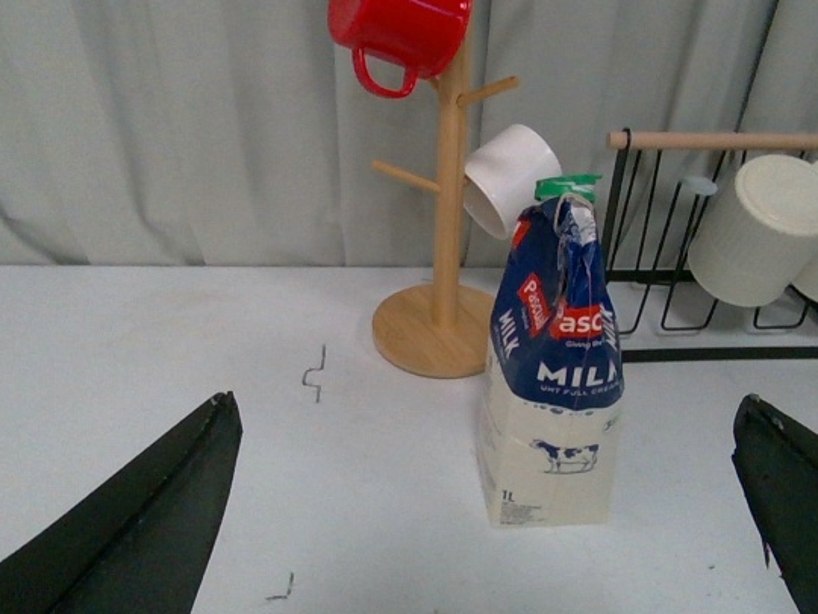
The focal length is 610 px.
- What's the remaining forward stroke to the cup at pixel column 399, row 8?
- 31.2 centimeters
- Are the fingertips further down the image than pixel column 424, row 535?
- no
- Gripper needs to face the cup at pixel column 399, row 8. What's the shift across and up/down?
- 2.2 centimeters left / 2.6 centimeters up
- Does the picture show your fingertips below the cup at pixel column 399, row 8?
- yes
